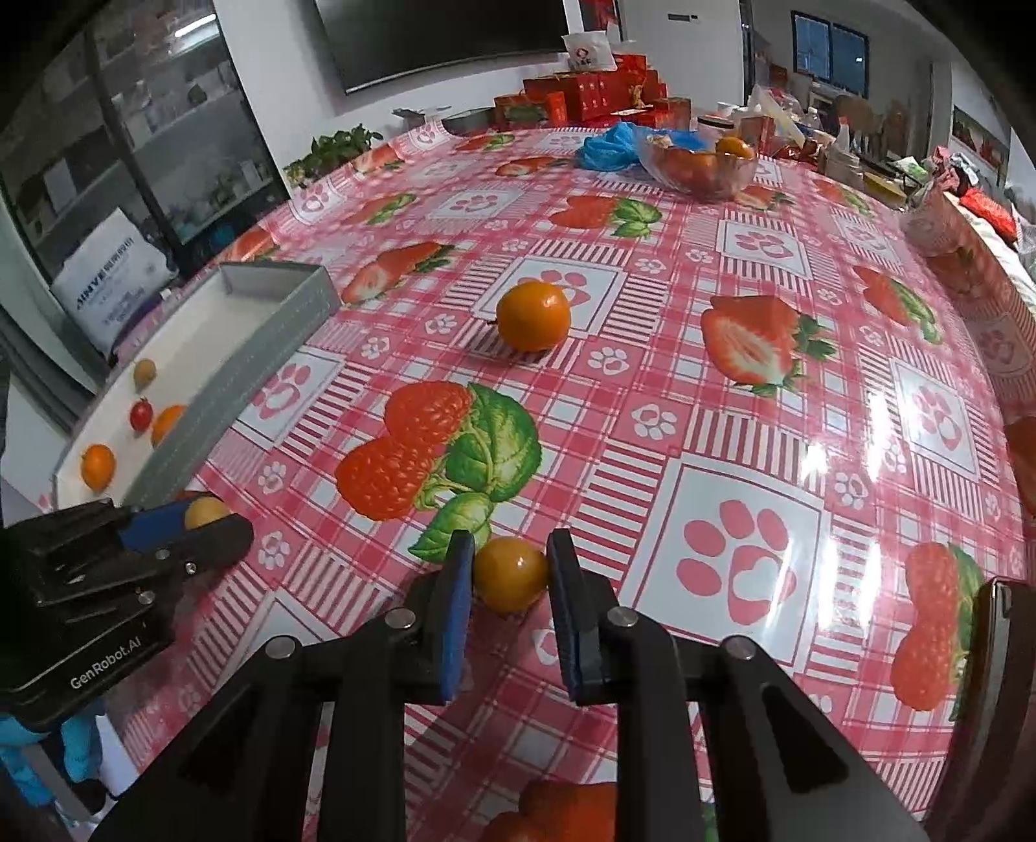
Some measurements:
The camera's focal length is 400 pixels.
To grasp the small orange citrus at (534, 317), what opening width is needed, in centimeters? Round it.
4

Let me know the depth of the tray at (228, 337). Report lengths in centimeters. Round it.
27

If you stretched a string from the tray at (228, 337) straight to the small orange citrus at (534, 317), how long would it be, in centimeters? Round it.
27

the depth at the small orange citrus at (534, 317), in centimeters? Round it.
17

